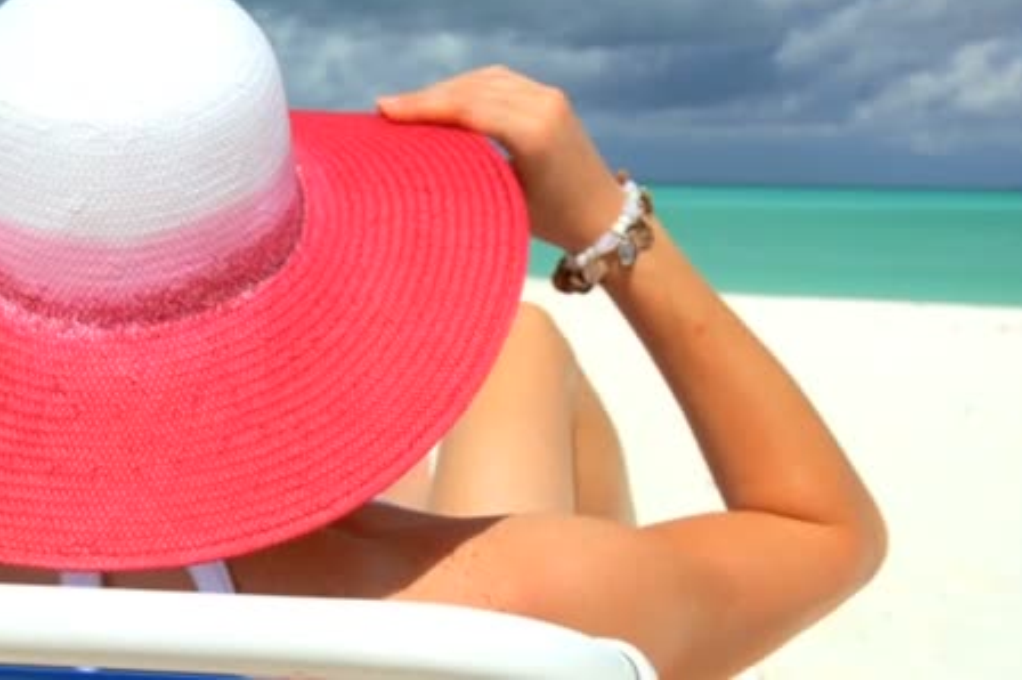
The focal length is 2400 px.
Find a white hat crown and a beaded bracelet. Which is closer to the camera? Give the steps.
White hat crown: pixel (119, 142), depth ≈ 112.0 cm
Beaded bracelet: pixel (610, 243), depth ≈ 141.9 cm
Compare the depths: 112.0 < 141.9
Closer: white hat crown
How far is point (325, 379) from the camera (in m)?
1.15
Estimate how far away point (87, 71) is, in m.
1.12
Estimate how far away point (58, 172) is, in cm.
112.4
